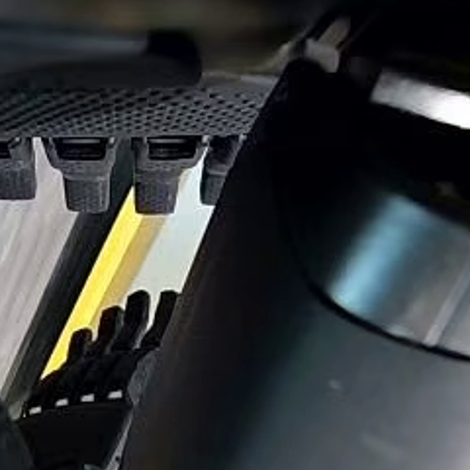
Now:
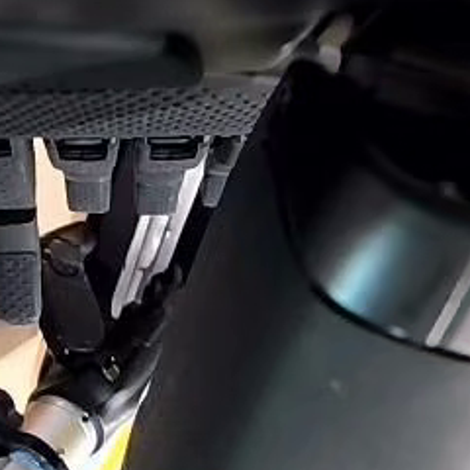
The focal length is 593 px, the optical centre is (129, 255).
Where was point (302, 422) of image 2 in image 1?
on the gripper
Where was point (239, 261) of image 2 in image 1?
on the gripper
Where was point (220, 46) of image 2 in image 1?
on the gripper
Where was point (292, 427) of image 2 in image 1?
on the gripper
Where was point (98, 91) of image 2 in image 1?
on the gripper
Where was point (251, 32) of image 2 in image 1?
on the gripper
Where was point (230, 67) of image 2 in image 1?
on the gripper
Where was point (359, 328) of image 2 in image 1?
on the gripper
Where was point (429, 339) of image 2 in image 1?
on the gripper
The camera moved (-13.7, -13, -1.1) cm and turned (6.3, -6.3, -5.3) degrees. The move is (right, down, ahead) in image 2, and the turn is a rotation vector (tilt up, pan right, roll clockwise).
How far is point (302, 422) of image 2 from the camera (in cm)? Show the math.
Same point in image 1: it moves with the camera, so can't triangulate
Depth ≈ 6.1 cm
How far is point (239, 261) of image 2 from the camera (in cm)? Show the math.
Same point in image 1: it moves with the camera, so can't triangulate
Depth ≈ 6.2 cm
